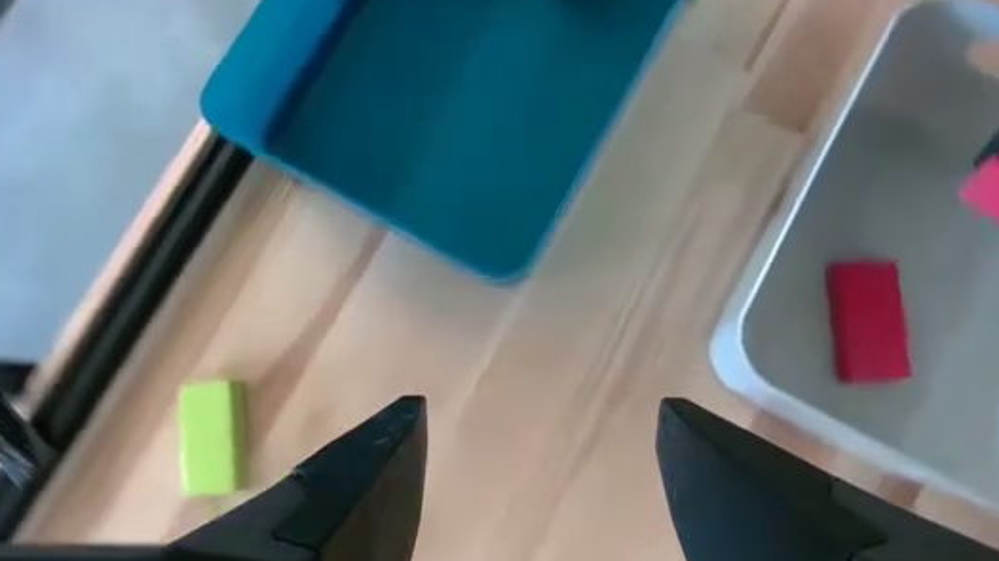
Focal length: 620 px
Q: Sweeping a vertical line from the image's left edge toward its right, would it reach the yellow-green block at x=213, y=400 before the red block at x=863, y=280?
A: Yes
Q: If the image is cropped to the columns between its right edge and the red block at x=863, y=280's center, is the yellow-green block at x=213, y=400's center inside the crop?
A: No
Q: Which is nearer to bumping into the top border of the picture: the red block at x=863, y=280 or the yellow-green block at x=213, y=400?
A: The red block
